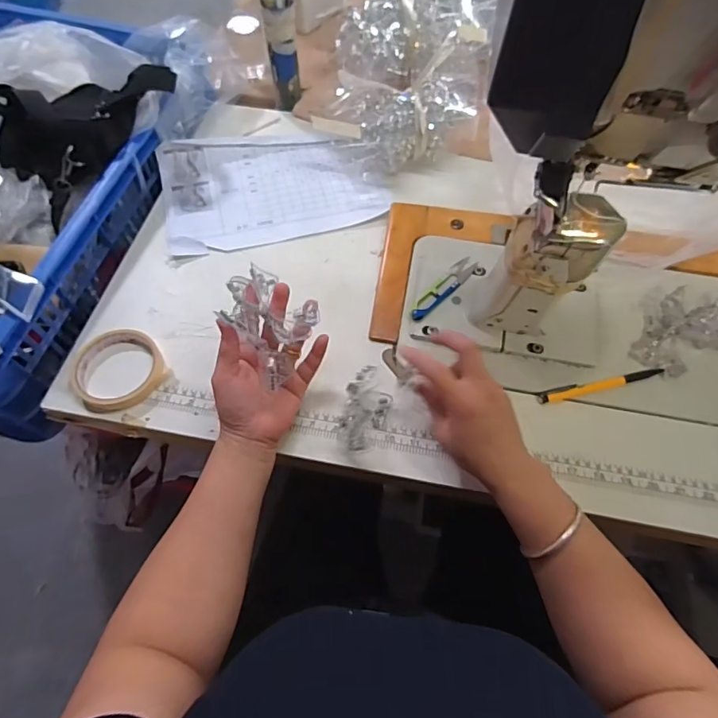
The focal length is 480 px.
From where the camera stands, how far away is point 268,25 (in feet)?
2.016

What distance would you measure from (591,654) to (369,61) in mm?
684

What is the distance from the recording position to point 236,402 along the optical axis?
42.5cm

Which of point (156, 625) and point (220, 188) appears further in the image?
point (220, 188)

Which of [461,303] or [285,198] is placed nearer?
[461,303]

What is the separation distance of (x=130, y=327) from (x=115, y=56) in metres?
0.415

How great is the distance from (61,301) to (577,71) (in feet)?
1.839

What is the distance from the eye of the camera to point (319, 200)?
25.04 inches

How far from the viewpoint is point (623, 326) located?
52.9 cm

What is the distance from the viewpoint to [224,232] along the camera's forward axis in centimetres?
60.5

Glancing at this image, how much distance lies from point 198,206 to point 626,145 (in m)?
0.508

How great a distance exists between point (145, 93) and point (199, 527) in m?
0.527

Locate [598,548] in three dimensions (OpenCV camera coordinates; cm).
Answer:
(18.7, 14.7, 38.2)

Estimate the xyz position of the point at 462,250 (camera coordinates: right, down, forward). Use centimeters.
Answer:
(12.2, -12.8, 56.5)

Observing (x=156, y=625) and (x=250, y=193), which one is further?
(x=250, y=193)

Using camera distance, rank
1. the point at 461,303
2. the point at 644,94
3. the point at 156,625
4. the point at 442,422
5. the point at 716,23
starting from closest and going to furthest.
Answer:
the point at 716,23, the point at 644,94, the point at 156,625, the point at 442,422, the point at 461,303

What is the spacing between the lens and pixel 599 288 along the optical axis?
53.7 centimetres

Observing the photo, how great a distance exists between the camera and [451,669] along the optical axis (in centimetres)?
28.1

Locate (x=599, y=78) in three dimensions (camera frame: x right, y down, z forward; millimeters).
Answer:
(117, -137, 231)

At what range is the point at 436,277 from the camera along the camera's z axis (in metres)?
0.551

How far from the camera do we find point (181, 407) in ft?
1.609

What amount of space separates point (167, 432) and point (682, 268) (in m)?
0.586

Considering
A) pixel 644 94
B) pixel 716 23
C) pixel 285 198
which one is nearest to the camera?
pixel 716 23
